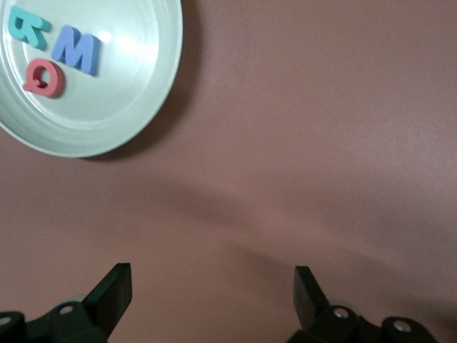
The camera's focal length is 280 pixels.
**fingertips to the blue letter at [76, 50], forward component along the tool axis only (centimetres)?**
8.2 centimetres

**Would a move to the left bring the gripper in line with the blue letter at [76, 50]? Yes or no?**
yes

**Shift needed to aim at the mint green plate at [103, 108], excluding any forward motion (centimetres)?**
10.1 centimetres left, then 11.3 centimetres up

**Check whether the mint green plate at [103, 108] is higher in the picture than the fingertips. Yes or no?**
yes

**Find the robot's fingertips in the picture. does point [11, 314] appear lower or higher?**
lower

